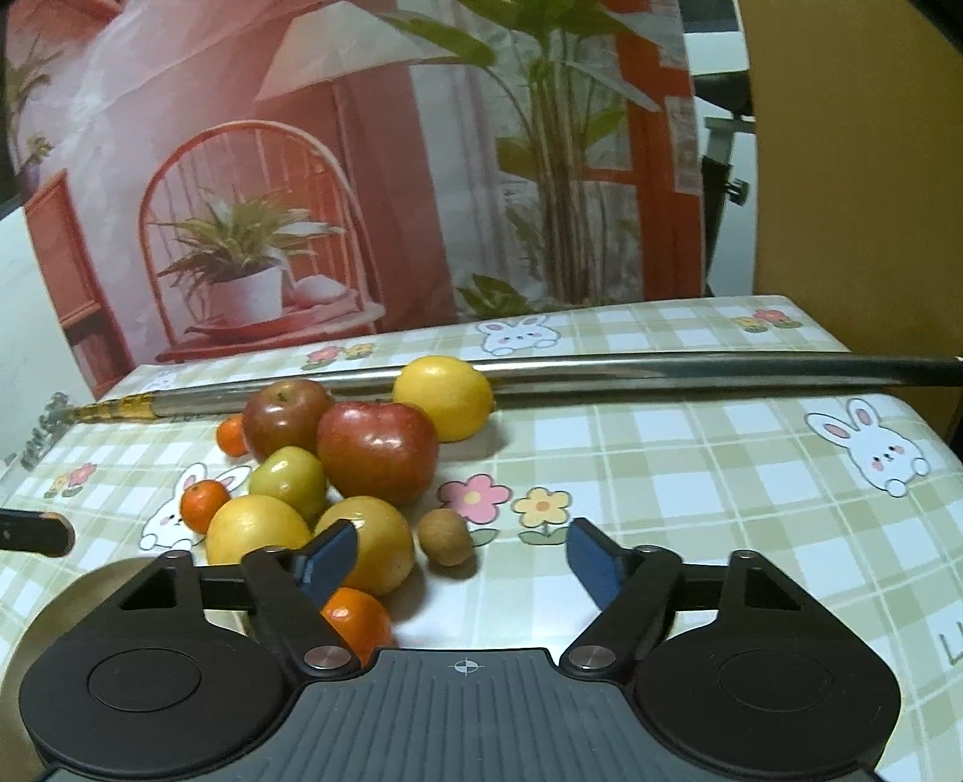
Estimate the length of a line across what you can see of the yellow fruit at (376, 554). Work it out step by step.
Actual size ≈ 4.6 cm
Endpoints: (342, 500), (397, 587)
Apparent size = √((397 - 342)² + (587 - 500)²) = 103 px
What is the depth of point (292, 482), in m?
0.232
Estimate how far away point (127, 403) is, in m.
0.413
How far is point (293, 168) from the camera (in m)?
0.542
